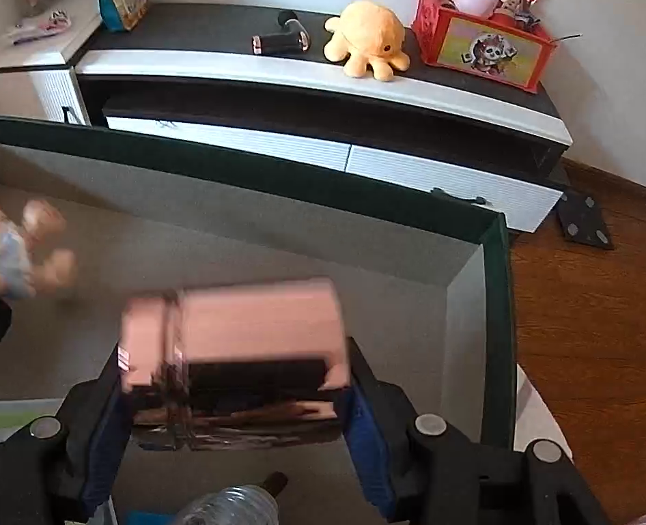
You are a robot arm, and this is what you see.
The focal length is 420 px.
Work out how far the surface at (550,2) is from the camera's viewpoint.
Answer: 91.2 centimeters
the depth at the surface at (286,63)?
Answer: 82.4 centimeters
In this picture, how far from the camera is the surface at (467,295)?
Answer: 17.0 centimeters
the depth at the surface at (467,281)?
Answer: 17.2 centimeters
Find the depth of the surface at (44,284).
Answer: 13.1 centimeters
